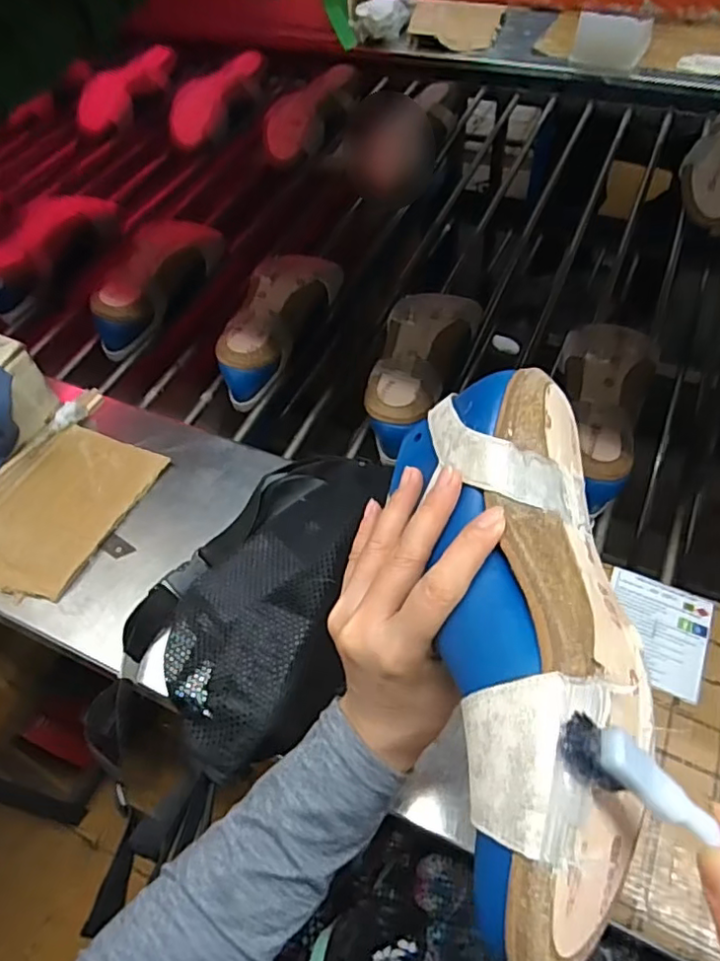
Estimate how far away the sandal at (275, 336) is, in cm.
72.4
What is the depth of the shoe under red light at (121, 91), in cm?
112.5
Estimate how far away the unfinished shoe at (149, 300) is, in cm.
78.5
